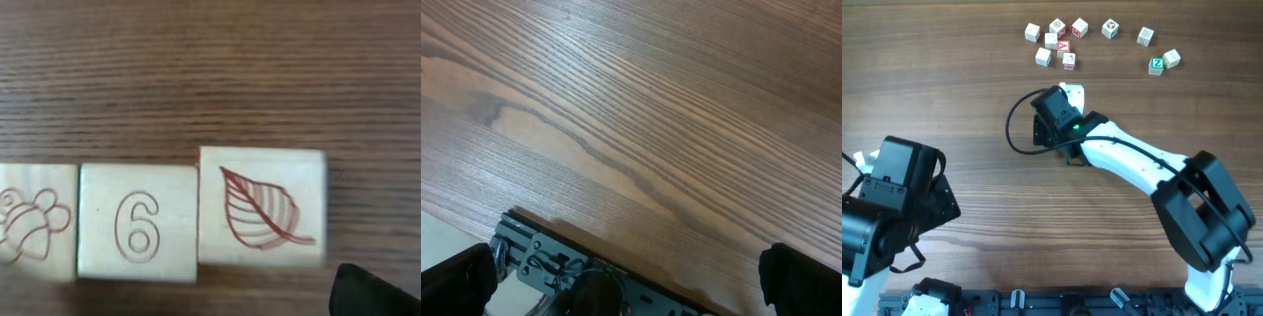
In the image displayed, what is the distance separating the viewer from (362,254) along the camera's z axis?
0.138 meters

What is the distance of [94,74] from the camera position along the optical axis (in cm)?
13.1

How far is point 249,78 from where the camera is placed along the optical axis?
5.36 inches

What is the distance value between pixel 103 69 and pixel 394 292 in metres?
0.101

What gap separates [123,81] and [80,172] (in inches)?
1.68

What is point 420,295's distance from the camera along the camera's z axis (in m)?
0.140

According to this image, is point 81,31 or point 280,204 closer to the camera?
point 280,204

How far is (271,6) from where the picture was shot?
13.7 centimetres

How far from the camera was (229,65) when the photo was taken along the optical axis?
0.136 metres

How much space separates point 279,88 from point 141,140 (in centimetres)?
4.8

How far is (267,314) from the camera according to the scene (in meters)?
0.135

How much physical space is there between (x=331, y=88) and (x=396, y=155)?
0.095ft

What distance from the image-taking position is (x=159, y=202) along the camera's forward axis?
0.338ft

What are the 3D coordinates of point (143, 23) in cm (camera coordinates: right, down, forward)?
(-2.3, -4.6, 13.3)

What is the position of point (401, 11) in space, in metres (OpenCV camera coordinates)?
(0.061, -0.048, 0.141)

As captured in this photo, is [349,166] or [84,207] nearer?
[84,207]

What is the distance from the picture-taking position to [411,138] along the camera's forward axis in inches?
5.53

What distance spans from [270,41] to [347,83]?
28mm

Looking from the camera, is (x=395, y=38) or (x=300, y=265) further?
(x=395, y=38)

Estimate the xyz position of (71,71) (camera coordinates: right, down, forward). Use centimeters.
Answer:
(-4.7, -2.9, 13.1)

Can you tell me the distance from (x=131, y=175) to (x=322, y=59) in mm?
76
